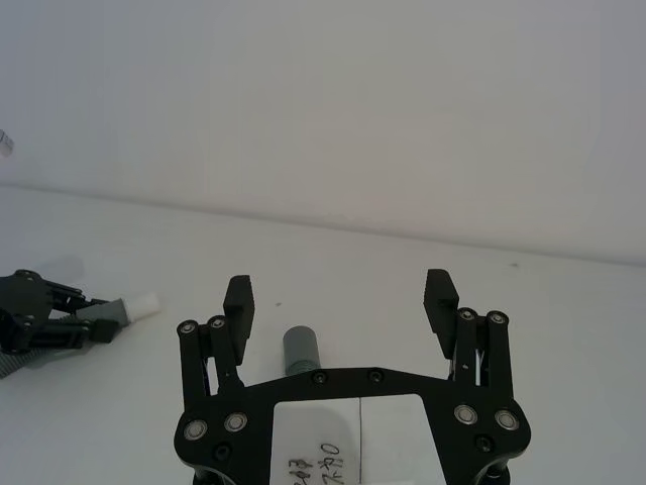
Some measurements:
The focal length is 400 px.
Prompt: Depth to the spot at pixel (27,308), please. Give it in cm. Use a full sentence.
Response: Along the camera's viewing axis, the spot at pixel (27,308) is 28.6 cm out.

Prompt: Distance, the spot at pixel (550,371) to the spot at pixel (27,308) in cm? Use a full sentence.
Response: The Euclidean distance from the spot at pixel (550,371) to the spot at pixel (27,308) measures 40.9 cm.

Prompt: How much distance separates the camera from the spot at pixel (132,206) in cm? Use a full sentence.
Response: The camera is separated from the spot at pixel (132,206) by 51.7 cm.

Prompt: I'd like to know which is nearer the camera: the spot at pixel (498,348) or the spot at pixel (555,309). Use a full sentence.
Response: Comparing the spot at pixel (498,348) and the spot at pixel (555,309), the smaller distance from the camera belongs to the spot at pixel (498,348).

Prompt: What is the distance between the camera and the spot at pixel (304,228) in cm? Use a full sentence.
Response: From the lens, the spot at pixel (304,228) is about 48.9 cm away.

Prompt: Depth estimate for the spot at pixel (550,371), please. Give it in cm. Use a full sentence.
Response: Along the camera's viewing axis, the spot at pixel (550,371) is 32.5 cm out.

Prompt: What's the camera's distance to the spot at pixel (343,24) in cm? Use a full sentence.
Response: The picture puts the spot at pixel (343,24) at a depth of 37.7 cm.

